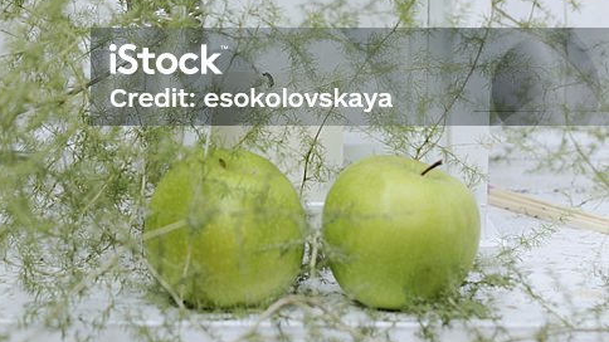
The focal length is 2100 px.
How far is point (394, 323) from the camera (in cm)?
95.9
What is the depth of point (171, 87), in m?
0.990
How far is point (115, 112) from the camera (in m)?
0.991
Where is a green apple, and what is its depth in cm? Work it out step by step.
Pixel: (225, 230)
Endpoints: (171, 167), (281, 294)
Size in the image = sqrt((281 - 171)^2 + (294 - 167)^2) = 168 px
True size ≈ 7.7 cm
Distance from the camera = focal length * true size / size in the image = 2100 * 7.7 / 168 = 96.2 cm
